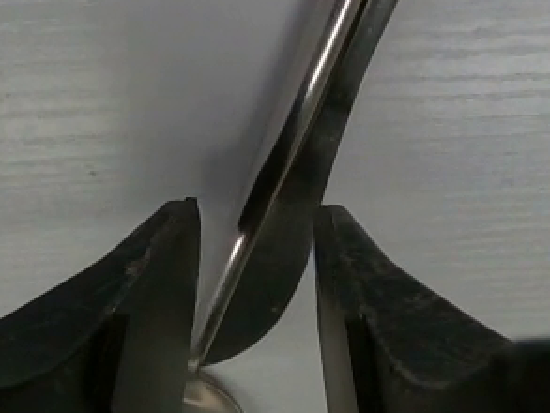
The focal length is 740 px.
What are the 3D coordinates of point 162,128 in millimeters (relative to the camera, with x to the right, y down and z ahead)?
(-24, -17, 155)

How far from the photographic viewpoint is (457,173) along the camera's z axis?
0.537 ft

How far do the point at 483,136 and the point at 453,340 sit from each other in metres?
0.089

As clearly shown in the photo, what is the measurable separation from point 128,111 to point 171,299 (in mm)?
53

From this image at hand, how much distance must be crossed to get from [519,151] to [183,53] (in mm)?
76

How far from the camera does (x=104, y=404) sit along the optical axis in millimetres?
72

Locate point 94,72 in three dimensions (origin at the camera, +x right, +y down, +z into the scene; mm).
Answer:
(-37, -27, 148)

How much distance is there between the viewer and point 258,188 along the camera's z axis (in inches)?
6.28

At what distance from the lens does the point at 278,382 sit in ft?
0.633

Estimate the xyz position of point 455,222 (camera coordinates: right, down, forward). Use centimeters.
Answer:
(4.2, 0.3, 17.0)

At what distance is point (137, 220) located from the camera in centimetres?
16.6

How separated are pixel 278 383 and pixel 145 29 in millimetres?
98

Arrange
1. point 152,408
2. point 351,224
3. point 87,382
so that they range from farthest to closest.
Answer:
point 351,224, point 152,408, point 87,382

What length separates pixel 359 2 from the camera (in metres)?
0.141

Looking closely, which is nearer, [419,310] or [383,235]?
[419,310]

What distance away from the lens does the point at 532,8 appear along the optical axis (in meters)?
0.144

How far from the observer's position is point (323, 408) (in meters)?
0.198

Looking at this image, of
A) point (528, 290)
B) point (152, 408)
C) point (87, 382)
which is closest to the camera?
point (87, 382)

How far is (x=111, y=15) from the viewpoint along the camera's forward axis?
0.464 feet

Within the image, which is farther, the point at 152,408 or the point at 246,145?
the point at 246,145

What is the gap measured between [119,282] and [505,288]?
112 millimetres

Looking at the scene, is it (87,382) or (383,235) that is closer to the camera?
(87,382)

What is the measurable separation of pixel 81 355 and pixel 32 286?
0.348 ft
